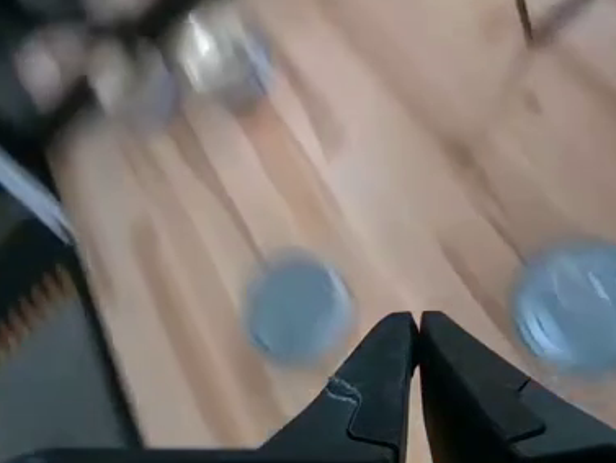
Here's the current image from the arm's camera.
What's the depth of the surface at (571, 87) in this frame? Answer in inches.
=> 15.2 in.
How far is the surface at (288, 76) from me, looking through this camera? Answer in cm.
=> 53.4 cm.
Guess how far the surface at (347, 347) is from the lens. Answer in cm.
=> 41.8 cm.
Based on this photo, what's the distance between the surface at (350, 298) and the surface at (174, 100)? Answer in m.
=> 0.321 m.
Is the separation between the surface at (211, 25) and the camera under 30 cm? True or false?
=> False.
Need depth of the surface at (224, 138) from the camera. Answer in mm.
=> 552 mm.
